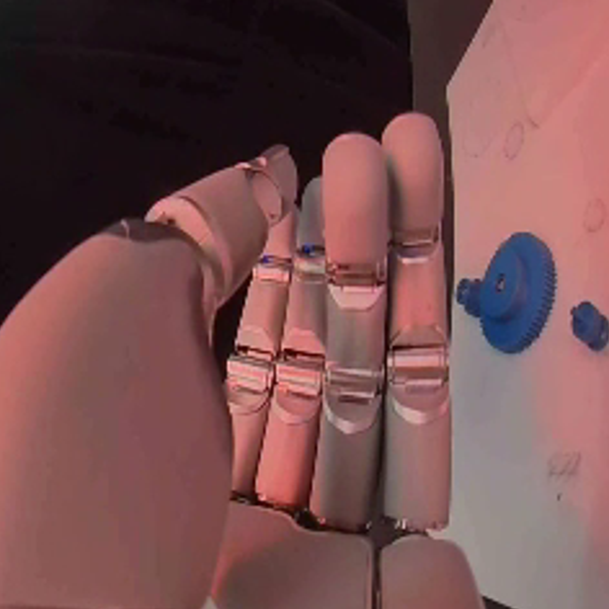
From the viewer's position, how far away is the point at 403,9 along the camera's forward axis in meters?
0.93

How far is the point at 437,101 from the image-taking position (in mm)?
410

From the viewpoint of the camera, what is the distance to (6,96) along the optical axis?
0.60 meters

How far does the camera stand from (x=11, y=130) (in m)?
0.59

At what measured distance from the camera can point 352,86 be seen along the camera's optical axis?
0.80 meters

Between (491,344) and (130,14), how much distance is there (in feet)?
3.23

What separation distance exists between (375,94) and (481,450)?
75.8 centimetres

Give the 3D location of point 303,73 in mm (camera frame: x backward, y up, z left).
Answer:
(-781, 436, -19)

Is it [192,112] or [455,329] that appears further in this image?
[192,112]

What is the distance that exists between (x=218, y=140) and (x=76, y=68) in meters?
0.42

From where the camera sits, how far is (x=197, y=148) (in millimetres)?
680

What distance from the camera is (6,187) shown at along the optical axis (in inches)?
22.25

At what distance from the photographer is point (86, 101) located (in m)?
0.65

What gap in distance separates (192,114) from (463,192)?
59.1 cm

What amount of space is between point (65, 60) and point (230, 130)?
18.84 inches

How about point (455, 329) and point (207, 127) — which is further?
point (207, 127)

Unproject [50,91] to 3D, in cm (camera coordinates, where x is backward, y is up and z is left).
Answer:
(-63.4, 43.3, 59.0)

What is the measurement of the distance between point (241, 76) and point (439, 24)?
0.48 meters

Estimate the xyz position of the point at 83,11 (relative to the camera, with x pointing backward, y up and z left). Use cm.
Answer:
(-70.3, 67.2, 55.9)

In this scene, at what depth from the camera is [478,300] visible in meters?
0.25
